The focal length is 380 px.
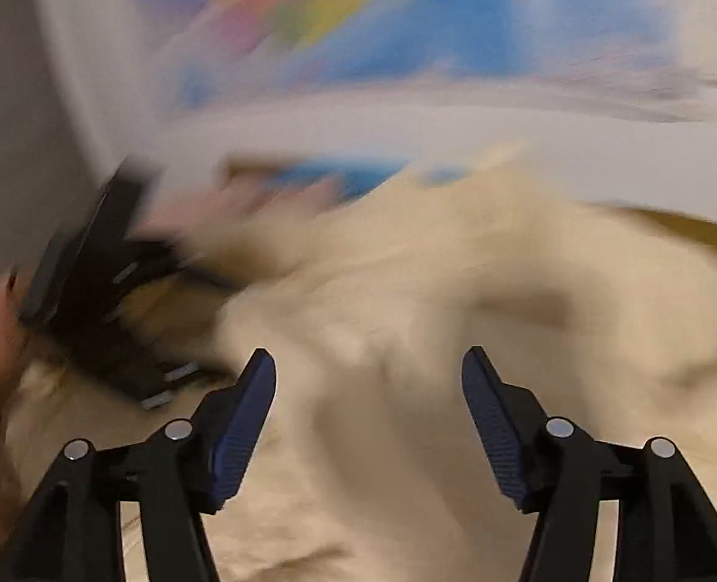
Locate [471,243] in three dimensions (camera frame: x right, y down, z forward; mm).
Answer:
(85, -35, 273)

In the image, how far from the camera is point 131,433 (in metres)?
0.222

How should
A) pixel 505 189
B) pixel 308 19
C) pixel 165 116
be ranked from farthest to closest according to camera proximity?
pixel 165 116
pixel 308 19
pixel 505 189

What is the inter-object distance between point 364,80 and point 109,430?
0.418m

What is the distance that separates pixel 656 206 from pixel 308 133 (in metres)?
0.426

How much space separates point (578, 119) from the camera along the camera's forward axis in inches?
10.16

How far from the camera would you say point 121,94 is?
791 mm

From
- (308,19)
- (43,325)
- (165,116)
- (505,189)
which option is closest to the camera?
(43,325)

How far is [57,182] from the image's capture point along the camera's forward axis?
1024 mm

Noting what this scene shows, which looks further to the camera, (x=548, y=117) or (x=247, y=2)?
(x=247, y=2)

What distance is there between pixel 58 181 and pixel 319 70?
1.245 m

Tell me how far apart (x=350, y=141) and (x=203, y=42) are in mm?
334

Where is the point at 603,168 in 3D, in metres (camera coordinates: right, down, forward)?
(0.215, -0.105, 0.268)

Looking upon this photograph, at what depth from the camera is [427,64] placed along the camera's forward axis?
316 mm

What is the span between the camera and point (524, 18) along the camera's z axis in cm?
23.0

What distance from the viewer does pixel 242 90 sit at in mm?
504

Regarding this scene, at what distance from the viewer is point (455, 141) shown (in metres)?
0.353

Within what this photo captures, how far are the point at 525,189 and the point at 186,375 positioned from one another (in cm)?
25.3

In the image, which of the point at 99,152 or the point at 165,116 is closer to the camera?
the point at 165,116

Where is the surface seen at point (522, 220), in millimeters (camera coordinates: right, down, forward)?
(108, -46, 230)

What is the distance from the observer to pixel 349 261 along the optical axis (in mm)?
318

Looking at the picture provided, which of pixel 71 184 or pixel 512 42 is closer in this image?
pixel 512 42

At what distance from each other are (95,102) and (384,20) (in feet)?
4.043
